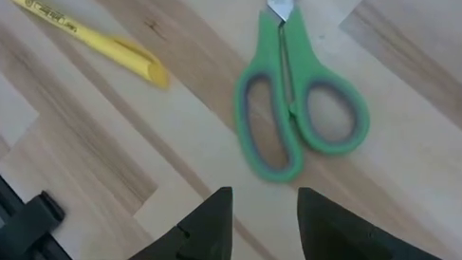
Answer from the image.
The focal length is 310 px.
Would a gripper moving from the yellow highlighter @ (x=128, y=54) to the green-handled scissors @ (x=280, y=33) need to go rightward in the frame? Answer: Yes.
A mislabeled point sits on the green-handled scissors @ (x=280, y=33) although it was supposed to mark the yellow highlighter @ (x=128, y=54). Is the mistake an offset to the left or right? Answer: Right.
